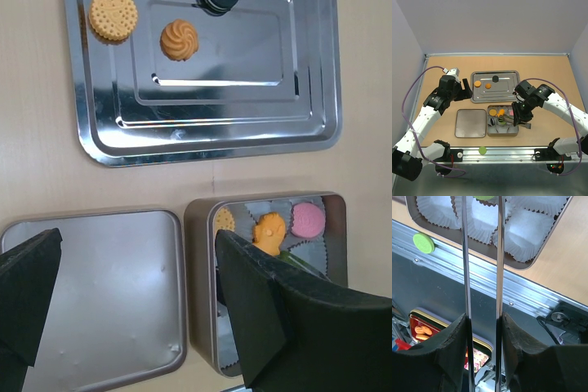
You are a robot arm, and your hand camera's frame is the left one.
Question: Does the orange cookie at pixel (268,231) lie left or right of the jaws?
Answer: Right.

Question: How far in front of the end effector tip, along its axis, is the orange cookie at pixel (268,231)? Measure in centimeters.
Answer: 11.3 centimeters.

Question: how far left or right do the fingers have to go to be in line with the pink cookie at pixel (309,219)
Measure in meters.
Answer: Right by 0.201 meters.

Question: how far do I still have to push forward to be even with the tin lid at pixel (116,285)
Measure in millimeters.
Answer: 61 millimeters.

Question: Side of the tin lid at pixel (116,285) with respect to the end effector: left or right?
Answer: Left.

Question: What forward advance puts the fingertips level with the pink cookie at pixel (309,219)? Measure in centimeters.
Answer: 14.5 centimeters.

